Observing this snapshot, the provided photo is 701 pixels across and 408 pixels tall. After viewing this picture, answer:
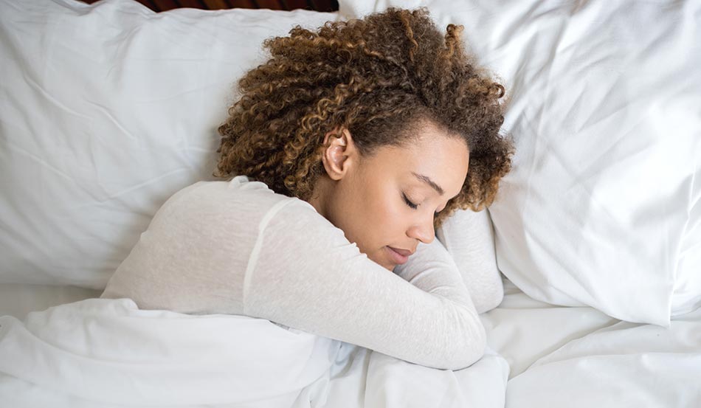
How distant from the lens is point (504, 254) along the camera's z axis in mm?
1229

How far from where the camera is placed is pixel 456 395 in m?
0.91

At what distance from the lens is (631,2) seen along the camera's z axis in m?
1.08

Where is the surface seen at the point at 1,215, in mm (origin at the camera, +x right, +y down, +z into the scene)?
(-687, 23, 1144)

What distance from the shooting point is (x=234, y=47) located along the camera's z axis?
1.22 metres

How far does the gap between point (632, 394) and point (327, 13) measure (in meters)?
0.98

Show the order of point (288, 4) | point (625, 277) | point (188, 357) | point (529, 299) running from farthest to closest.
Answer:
1. point (288, 4)
2. point (529, 299)
3. point (625, 277)
4. point (188, 357)

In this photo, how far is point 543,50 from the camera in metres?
1.13

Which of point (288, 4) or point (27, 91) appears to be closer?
point (27, 91)

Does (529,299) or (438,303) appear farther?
(529,299)

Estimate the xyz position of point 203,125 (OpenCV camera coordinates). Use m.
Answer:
(-0.30, -0.16, 1.17)

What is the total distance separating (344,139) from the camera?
3.42 ft

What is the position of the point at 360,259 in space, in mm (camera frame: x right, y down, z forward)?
(15, 85, 890)

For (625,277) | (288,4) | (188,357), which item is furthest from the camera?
(288,4)

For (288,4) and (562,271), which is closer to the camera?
(562,271)

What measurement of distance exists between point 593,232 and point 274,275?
23.3 inches

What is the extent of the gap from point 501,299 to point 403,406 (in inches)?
17.3

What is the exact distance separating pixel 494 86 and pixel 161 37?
680 mm

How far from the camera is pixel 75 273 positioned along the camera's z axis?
1.18 meters

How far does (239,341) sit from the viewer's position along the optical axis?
866 millimetres

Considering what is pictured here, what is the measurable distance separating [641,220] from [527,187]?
204 mm

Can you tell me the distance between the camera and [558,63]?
3.60 ft

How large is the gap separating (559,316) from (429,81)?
0.53 meters
